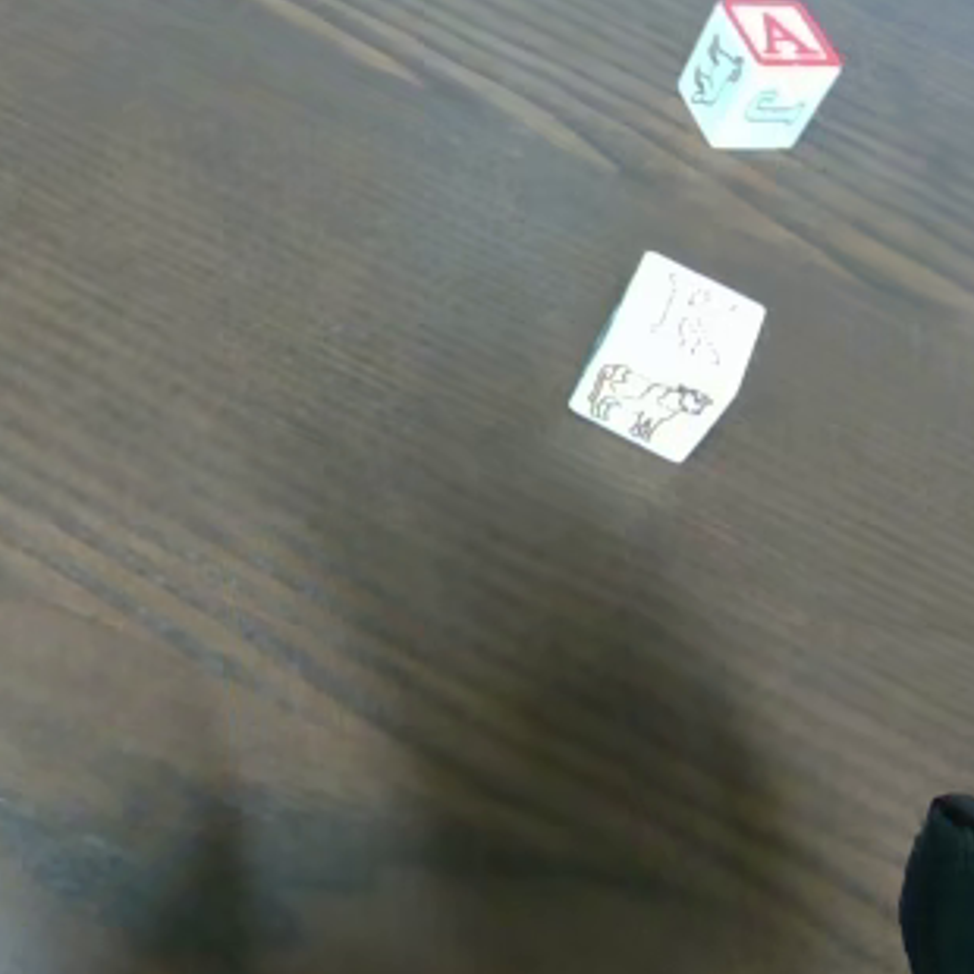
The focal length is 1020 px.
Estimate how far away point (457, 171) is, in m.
0.27
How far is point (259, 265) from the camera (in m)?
0.24
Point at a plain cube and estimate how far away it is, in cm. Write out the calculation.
Position in the image: (667, 359)
Edge pixels: (629, 441), (710, 281)
Span in the image = √((710 − 629)² + (441 − 281)²) = 179 px
Physical span ≈ 4.0 cm
Depth = focal length × physical span / span in the image = 1020 × 4.0 / 179 = 22.8 cm
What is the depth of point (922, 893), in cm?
9.3
